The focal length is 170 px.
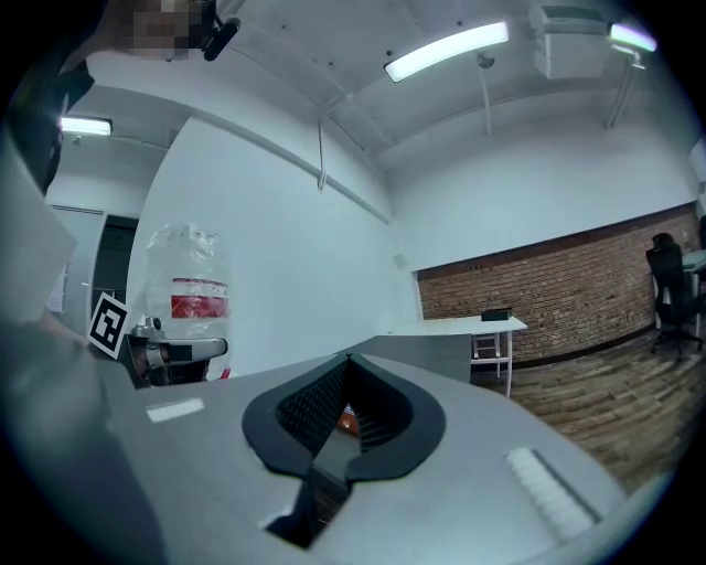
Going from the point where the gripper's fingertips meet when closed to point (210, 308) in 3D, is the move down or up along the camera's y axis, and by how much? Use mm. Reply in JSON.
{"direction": "down", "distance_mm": 32}

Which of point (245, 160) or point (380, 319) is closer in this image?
point (245, 160)

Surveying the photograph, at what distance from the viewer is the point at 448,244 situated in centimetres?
178.9

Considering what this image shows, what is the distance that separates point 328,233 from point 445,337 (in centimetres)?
111.2

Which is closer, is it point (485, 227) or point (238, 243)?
point (238, 243)

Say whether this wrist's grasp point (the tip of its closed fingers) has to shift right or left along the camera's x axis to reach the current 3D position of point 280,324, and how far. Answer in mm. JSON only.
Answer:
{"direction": "left", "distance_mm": 362}

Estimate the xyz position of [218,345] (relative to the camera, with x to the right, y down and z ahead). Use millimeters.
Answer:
(-171, 91, 172)

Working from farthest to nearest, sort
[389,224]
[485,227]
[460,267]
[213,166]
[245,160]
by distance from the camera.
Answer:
[389,224]
[460,267]
[485,227]
[245,160]
[213,166]

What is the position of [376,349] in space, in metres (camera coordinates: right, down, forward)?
(0.159, 0.475, 1.017)

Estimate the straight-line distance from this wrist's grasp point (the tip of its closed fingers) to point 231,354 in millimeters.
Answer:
495

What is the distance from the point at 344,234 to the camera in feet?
4.459

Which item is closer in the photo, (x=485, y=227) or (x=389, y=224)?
(x=485, y=227)

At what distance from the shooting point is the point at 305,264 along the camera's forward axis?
100.1 centimetres

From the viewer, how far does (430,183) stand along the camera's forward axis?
1.922 meters

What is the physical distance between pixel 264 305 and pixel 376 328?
1011mm

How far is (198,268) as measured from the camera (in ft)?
1.085

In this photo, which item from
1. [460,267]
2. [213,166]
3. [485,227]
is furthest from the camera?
[460,267]

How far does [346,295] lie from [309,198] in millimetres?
763

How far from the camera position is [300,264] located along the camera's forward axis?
974 mm

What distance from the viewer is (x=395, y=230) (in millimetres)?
2188

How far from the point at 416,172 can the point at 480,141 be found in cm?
98.1

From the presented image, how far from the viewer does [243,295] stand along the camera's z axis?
27.29 inches

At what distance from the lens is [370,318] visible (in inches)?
55.44

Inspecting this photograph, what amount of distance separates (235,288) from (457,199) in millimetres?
2297

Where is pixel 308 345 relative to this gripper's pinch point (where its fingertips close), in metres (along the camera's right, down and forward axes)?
(-0.245, 0.354, 0.798)

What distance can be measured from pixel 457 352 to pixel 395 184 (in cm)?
231.4

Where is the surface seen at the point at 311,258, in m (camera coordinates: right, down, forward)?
(-0.259, -0.107, 1.049)
